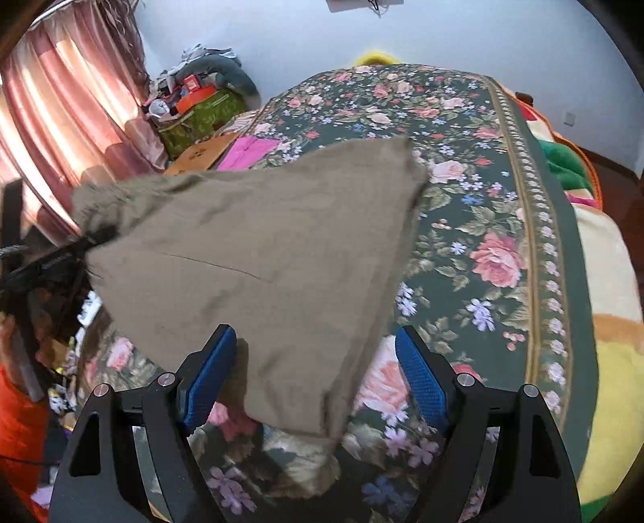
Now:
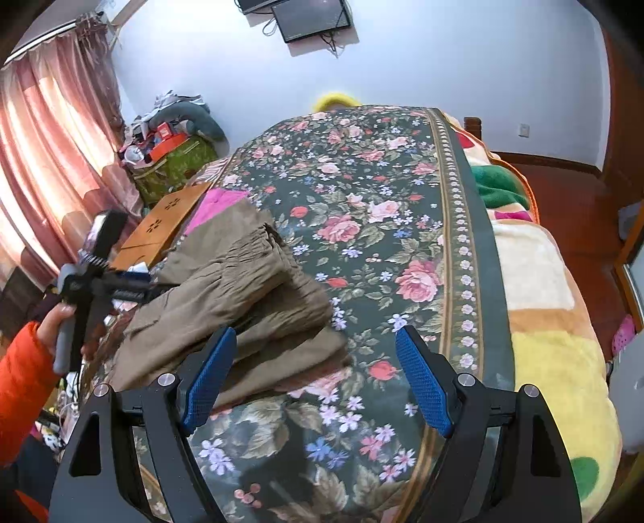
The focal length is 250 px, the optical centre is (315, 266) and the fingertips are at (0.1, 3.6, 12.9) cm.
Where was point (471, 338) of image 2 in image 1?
[560, 342]
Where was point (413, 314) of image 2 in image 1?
[496, 301]
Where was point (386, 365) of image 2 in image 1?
[469, 370]
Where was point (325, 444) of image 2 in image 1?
[387, 483]
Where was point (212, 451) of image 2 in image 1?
[225, 483]
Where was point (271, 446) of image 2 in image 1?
[313, 486]
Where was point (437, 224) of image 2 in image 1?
[512, 195]
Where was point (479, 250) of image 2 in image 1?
[562, 234]
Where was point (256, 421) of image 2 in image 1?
[292, 449]
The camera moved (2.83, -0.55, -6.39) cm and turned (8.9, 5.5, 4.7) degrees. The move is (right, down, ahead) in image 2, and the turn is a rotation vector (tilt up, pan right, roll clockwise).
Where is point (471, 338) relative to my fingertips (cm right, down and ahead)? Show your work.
Match in image 1: (560, 342)
Lens distortion: too large to triangulate
Estimated depth ≈ 16.6 cm
Right of the camera ≈ 12.6 cm
Down from the camera ≈ 5.8 cm
From the fingertips = (right, down, depth) - fingertips = (12.6, 5.8, 16.6) - (0.1, 3.6, 12.9) = (12.5, 2.2, 3.7) cm
Between the fingers? no
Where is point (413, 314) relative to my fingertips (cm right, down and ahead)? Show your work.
Match in image 1: (496, 301)
Lens distortion: too large to triangulate
Estimated depth ≈ 21.4 cm
Right of the camera ≈ 9.0 cm
Down from the camera ≈ 4.4 cm
From the fingertips = (right, down, depth) - fingertips = (9.0, 4.4, 21.4) - (0.1, 3.6, 12.9) = (8.9, 0.8, 8.5) cm
Between the fingers? no
